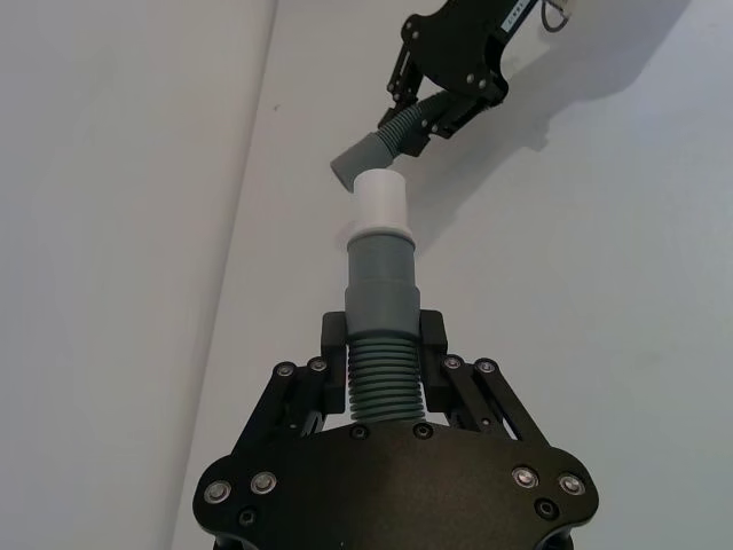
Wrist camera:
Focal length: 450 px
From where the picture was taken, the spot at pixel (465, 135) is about 365 millimetres away.
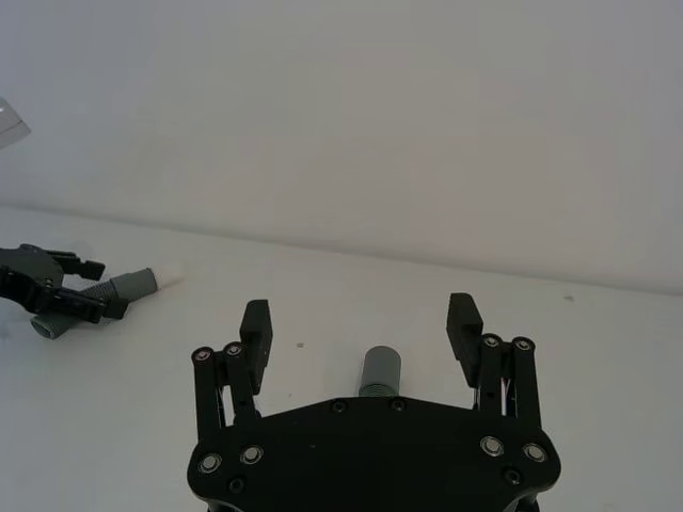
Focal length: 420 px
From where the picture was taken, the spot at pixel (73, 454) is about 259 millimetres away.
